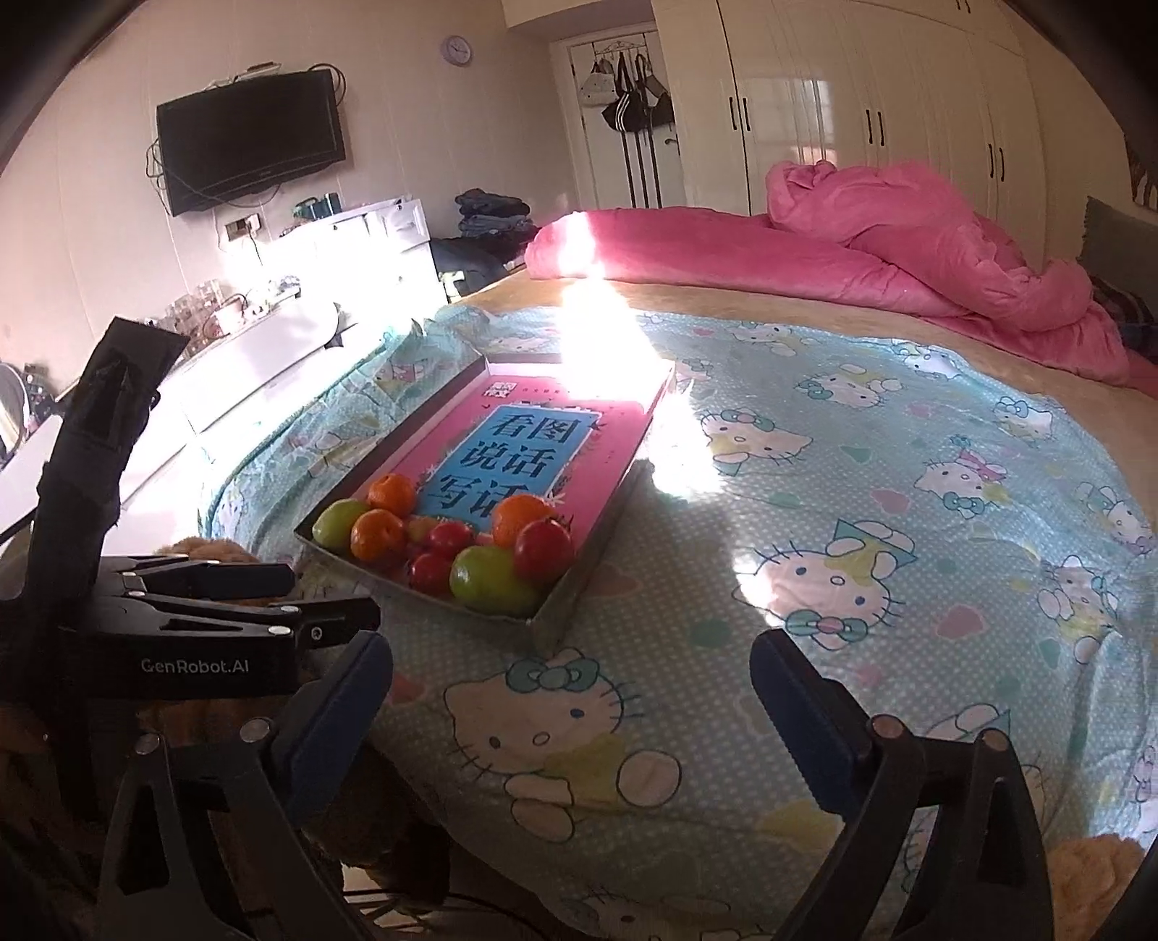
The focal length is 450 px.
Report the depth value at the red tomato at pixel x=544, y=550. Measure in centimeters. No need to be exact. Around 22 centimeters.
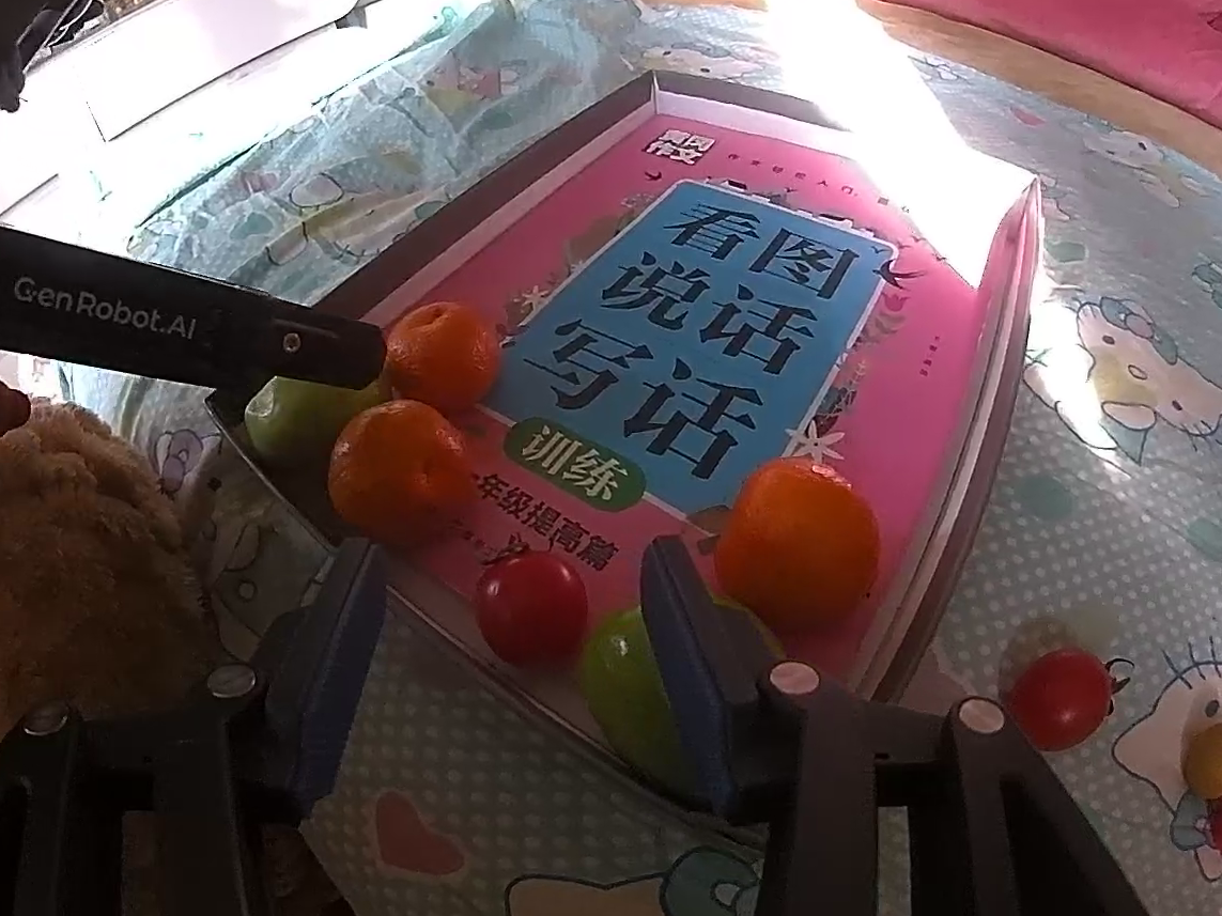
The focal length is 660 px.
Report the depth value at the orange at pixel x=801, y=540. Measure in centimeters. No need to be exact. Around 14 centimeters.
